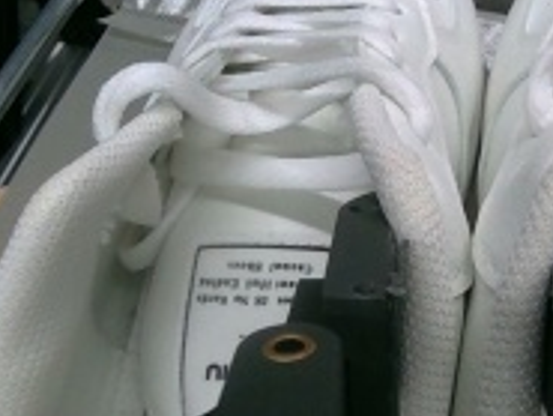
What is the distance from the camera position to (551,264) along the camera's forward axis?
0.083m

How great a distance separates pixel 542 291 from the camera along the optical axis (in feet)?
0.271

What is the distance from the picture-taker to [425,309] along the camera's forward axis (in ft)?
0.295

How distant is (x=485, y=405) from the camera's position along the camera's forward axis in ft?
0.281

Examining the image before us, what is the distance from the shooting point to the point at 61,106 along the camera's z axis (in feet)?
1.098

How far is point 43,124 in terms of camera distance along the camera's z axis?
1.103 feet

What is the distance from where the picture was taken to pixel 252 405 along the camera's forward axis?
0.064 meters
